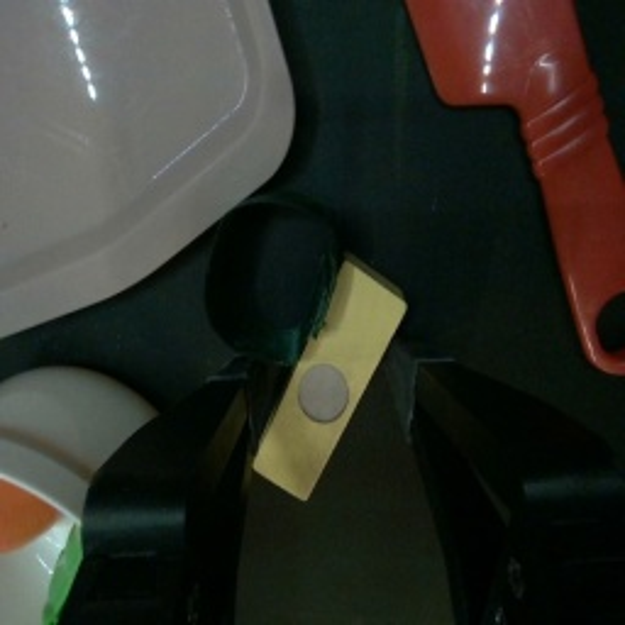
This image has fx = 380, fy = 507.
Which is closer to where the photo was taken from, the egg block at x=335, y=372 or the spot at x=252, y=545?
I'd say the egg block at x=335, y=372.
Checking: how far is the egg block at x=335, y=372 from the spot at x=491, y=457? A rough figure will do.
Looks like 0.07 metres.
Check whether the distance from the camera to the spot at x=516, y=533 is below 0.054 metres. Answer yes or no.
no
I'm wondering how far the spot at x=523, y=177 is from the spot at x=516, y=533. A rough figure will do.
It's about 0.10 metres.
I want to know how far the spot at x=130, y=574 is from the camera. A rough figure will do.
Estimated at 0.07 metres.
